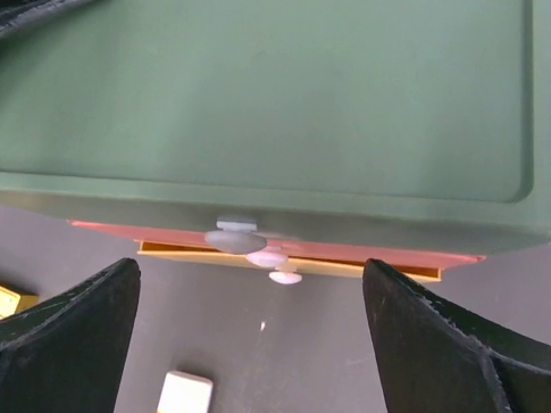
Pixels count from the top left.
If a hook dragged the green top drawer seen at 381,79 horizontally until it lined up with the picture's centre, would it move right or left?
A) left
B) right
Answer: A) left
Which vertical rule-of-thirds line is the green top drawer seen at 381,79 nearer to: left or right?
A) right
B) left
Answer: A) right
